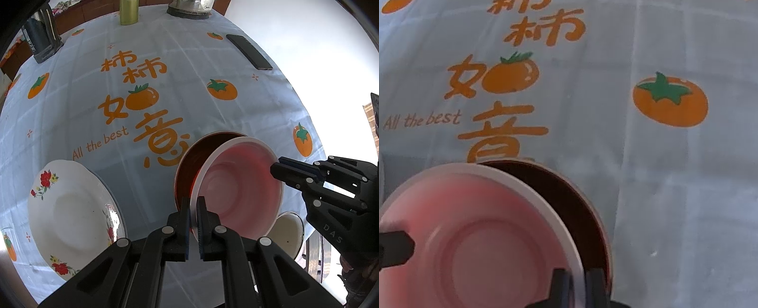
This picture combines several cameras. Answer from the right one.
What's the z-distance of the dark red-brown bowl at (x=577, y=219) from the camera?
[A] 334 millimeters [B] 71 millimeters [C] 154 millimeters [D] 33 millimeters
C
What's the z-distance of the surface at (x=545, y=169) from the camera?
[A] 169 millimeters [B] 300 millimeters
A
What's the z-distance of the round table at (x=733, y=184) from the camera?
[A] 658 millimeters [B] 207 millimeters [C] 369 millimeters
B
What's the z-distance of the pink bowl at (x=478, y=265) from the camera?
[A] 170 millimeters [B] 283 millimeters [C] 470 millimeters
A
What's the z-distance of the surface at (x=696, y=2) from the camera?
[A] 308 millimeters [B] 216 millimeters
A
